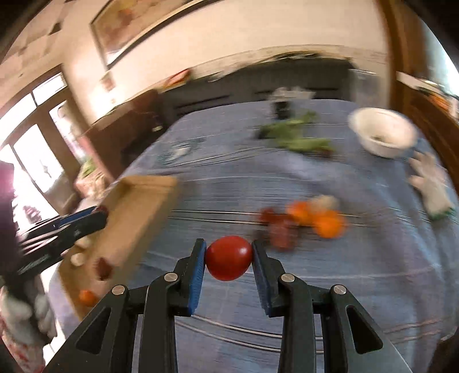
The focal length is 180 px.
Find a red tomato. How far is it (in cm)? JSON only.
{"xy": [229, 257], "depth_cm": 10.6}
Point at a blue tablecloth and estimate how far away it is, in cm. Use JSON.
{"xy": [359, 273], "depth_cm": 14.2}
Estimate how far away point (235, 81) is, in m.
1.118
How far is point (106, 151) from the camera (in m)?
1.243
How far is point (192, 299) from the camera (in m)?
0.069
